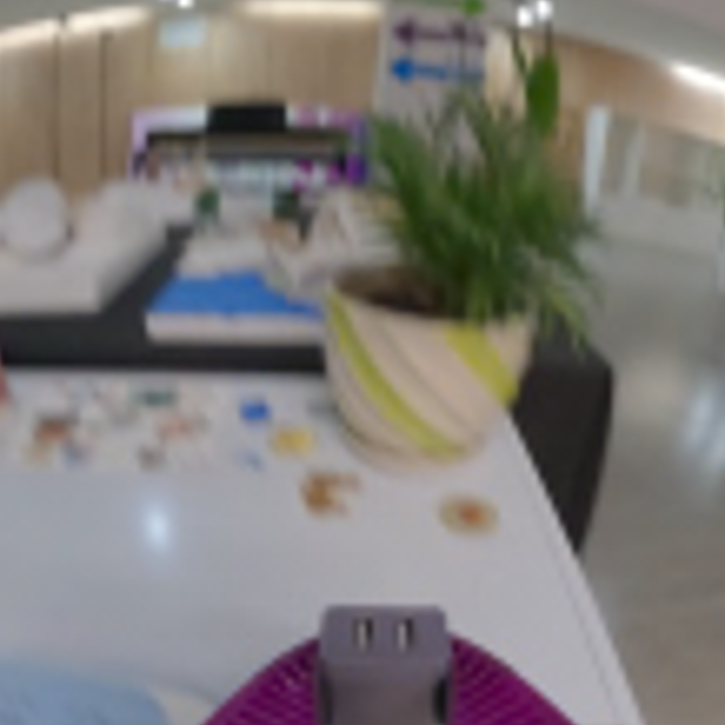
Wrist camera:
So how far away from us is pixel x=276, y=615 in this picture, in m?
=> Its depth is about 0.351 m.
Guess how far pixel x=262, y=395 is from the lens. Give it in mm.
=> That's 612 mm.
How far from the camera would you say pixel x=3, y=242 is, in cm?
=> It's 92.4 cm away.
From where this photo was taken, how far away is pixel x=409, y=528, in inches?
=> 17.3 in.
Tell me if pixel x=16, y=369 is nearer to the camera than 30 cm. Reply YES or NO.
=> NO
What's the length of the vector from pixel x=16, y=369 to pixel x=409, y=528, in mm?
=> 647 mm or so.
